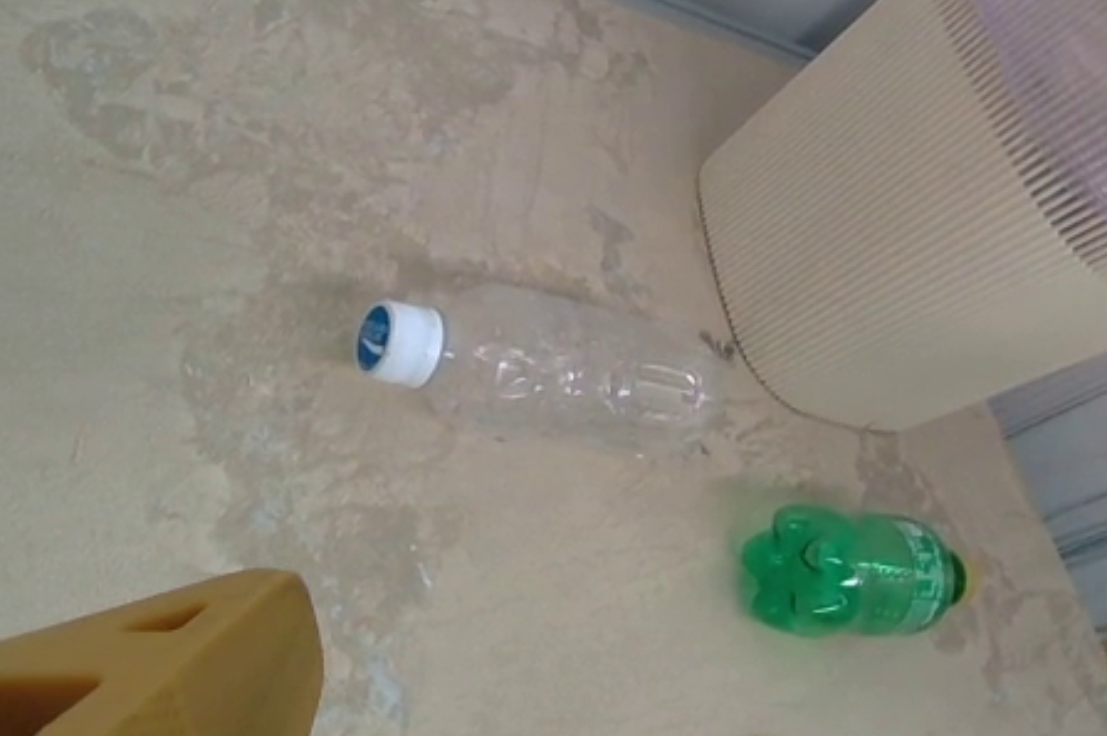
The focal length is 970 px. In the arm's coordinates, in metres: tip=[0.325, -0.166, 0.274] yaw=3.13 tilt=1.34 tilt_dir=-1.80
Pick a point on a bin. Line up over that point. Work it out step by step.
Bin: pixel (955, 258)
Spot straight below the gripper: below the image
Offset right in the image ≈ 0.256 m
Offset up in the image ≈ 0.296 m
Image right, in the arm's axes = (cos(yaw), sin(yaw)) = (cos(3.13), sin(3.13)) = (-1.000, 0.012)
Image up, in the arm's axes = (-sin(yaw), cos(yaw)) = (-0.012, -1.000)
Move = offset right * image right + offset up * image up = 0.256 * (-1.000, 0.012) + 0.296 * (-0.012, -1.000) = (-0.260, -0.293) m
Goal = tip + move = (0.325, -0.166) + (-0.260, -0.293) = (0.065, -0.459) m
Distance to move = sqrt((-0.260)^2 + (-0.293)^2) = 0.392 m
Lined up before the move (within 0.02 m)? 0.392 >= 0.02, so no
